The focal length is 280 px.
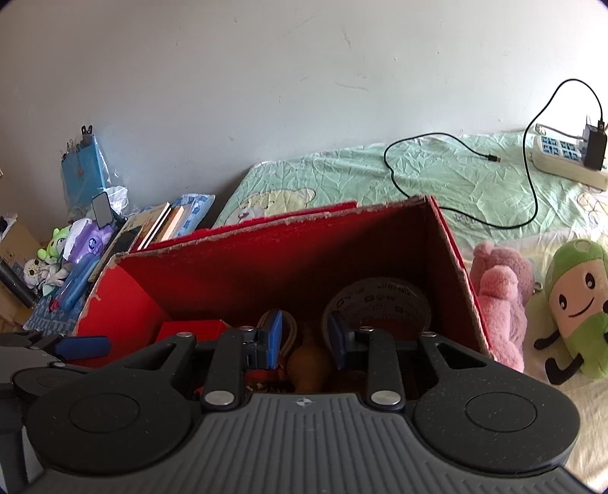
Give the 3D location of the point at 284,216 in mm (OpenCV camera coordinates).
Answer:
(-15, -21, 203)

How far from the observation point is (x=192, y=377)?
77 millimetres

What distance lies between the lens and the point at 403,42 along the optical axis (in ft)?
1.270

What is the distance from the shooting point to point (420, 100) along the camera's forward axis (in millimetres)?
457

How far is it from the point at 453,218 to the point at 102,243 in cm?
76.1

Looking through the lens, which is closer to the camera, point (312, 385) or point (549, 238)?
point (312, 385)

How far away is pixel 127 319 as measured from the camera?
0.239 metres

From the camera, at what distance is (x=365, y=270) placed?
0.744 feet

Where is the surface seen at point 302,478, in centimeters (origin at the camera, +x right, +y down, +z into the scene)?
(-0.1, 3.8, 3.5)

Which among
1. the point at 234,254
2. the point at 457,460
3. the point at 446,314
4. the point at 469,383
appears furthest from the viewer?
the point at 234,254

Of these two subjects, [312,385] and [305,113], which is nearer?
[312,385]

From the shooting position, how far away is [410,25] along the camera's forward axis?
0.360 m

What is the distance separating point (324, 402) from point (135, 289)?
27.4cm

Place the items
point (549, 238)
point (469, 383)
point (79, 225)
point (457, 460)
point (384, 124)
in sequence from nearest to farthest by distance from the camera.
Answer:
1. point (457, 460)
2. point (469, 383)
3. point (549, 238)
4. point (384, 124)
5. point (79, 225)

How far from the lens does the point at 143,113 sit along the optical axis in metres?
0.553

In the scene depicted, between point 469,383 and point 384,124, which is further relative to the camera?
point 384,124

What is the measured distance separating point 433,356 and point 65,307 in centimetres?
65.9

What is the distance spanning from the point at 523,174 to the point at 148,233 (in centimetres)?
67.8

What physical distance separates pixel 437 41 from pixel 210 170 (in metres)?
0.574

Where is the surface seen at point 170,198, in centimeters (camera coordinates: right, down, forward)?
(-38.2, -13.1, 72.9)

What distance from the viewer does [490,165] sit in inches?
15.32

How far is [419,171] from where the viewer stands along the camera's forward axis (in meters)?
0.427

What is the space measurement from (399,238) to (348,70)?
400 mm
